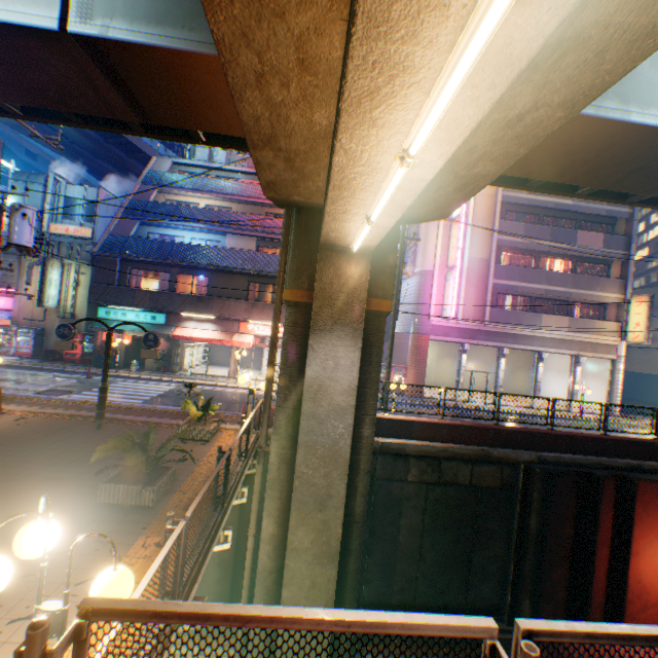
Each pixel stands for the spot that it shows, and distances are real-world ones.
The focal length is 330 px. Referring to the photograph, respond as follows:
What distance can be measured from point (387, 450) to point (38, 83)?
13.0m

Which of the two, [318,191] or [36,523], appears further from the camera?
[318,191]

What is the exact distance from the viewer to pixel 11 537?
5.25 meters

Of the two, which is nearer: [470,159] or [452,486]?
[470,159]

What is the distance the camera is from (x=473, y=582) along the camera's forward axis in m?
12.4

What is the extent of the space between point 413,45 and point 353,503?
10.3 metres

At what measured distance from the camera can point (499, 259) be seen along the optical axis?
24.7m

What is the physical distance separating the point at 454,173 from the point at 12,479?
35.2ft

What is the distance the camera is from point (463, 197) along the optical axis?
673 centimetres

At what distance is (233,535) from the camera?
11.1 meters

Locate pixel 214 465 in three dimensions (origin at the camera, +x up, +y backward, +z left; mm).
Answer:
(-3562, -8602, 2997)

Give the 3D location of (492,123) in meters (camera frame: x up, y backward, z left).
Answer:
(2.76, -4.43, -2.21)

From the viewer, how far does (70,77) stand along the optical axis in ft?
18.5

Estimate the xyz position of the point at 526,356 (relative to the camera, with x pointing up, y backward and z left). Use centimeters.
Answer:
(-261, -3150, -1895)

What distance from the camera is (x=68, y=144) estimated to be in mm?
41594

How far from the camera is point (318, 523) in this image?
30.5 ft

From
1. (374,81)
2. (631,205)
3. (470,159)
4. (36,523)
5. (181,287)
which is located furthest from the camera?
(181,287)

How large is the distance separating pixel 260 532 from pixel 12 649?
7055 millimetres

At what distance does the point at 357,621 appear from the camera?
1.87m

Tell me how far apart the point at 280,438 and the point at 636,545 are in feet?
44.7

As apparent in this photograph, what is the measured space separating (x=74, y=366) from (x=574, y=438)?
2739 cm

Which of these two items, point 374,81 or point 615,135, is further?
point 615,135

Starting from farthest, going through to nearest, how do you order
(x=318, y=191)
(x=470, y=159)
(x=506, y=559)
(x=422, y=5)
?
1. (x=506, y=559)
2. (x=318, y=191)
3. (x=470, y=159)
4. (x=422, y=5)
